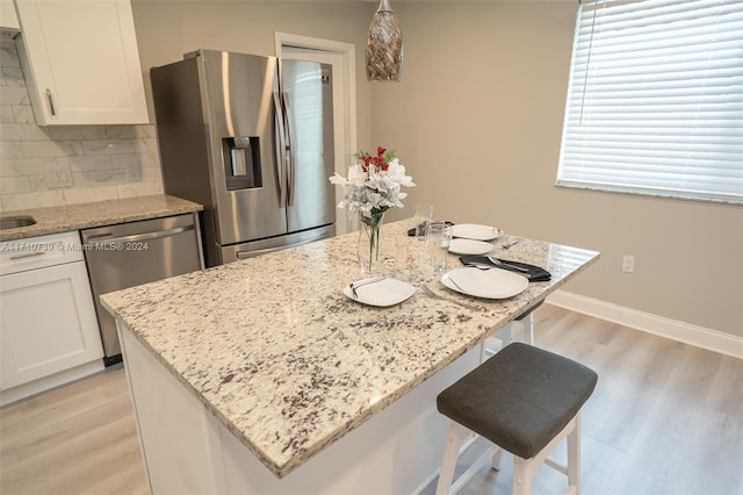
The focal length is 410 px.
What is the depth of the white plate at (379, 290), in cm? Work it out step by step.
Opposite edges: (343, 292), (415, 292)
Physical size ≈ 23.1 cm
Size in pixels = 415 - 343 = 72 px
Distance = focal length * physical size / size in pixels = 410 * 23.1 / 72 = 131.5 cm
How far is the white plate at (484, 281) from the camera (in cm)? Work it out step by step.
Opposite edges: (439, 281), (528, 285)
Physical size ≈ 30.5 cm
Size in pixels = sqrt((528 - 439)^2 + (285 - 281)^2) = 89 px
Distance = focal length * physical size / size in pixels = 410 * 30.5 / 89 = 140.5 cm
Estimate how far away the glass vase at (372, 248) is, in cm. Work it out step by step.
Opposite edges: (371, 215), (370, 276)
Physical size ≈ 22.6 cm
Size in pixels = sqrt((371 - 370)^2 + (276 - 215)^2) = 61 px
Distance = focal length * physical size / size in pixels = 410 * 22.6 / 61 = 151.9 cm
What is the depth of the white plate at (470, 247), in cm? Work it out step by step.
Opposite edges: (449, 245), (492, 249)
Physical size ≈ 19.2 cm
Size in pixels = sqrt((492 - 449)^2 + (249 - 245)^2) = 43 px
Distance = focal length * physical size / size in pixels = 410 * 19.2 / 43 = 183.1 cm
